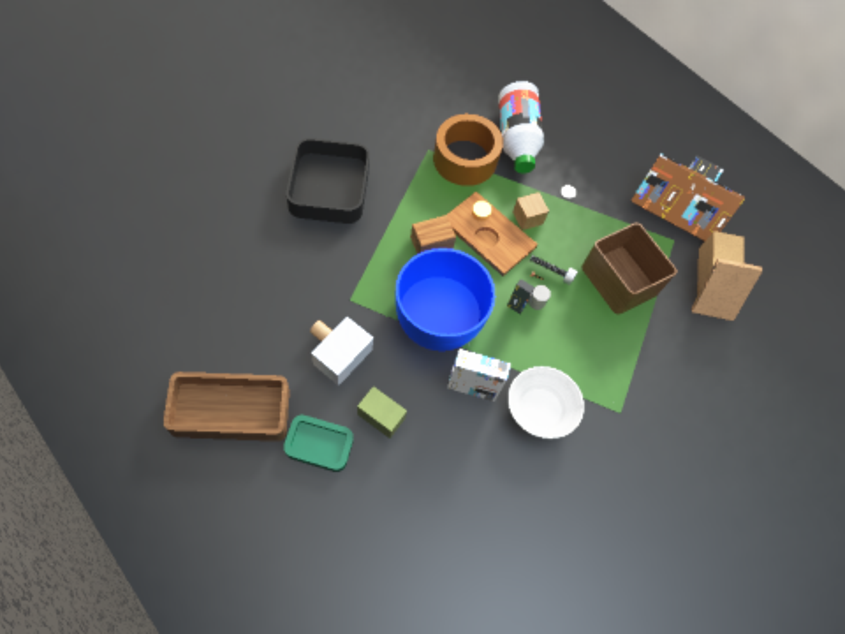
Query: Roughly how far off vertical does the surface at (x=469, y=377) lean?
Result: 1 degree
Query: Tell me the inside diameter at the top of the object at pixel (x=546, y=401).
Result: 0.09 m
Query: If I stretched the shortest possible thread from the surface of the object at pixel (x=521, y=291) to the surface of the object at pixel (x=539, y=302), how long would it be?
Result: 0.01 m
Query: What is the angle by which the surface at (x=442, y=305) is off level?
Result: 0 degrees
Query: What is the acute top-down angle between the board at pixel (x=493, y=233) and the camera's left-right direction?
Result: 46 degrees
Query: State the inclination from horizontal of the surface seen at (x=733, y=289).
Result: 64 degrees
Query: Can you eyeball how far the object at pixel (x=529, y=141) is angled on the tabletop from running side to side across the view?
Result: 89 degrees
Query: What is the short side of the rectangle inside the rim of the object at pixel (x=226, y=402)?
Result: 0.07 m
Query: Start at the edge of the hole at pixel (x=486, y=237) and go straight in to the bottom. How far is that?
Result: 0.01 m
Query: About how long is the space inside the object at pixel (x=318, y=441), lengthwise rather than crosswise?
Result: 0.07 m
